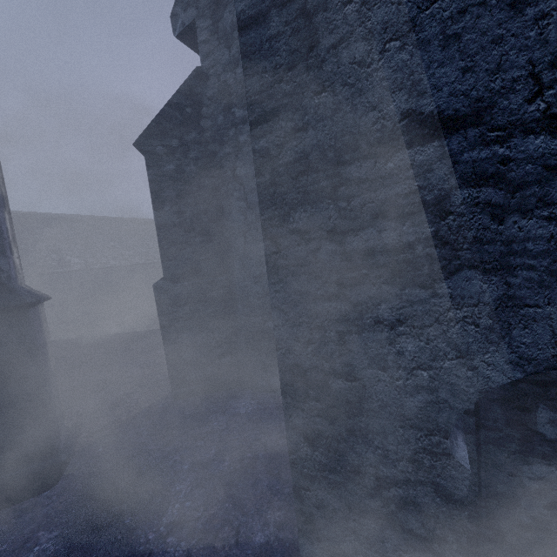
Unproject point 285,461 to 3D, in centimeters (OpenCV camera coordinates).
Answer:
(9, 233, 354)

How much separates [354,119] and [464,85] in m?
0.52

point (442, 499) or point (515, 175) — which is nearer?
point (515, 175)

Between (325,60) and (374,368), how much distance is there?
185 centimetres

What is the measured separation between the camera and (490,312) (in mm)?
1403

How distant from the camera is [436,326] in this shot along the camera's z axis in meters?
1.53

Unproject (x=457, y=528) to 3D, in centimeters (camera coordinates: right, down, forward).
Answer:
(104, 146, 162)

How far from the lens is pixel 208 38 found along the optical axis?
4859 mm

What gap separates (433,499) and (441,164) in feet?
6.28

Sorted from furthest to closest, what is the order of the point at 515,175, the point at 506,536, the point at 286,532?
1. the point at 286,532
2. the point at 506,536
3. the point at 515,175

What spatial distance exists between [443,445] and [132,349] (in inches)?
371

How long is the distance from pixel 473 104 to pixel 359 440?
2003 mm

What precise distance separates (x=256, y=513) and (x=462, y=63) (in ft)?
12.9

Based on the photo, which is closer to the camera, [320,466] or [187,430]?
[320,466]

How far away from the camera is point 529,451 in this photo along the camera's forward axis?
2031 millimetres

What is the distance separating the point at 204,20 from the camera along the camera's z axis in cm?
485

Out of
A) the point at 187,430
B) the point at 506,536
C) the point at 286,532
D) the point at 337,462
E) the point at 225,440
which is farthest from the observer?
the point at 187,430

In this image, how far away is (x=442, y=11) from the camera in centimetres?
133

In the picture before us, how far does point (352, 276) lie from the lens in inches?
67.3

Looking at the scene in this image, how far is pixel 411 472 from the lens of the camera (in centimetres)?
170

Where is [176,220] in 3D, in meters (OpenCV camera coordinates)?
(-1.89, -1.07, 5.15)

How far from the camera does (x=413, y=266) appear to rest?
1540 millimetres
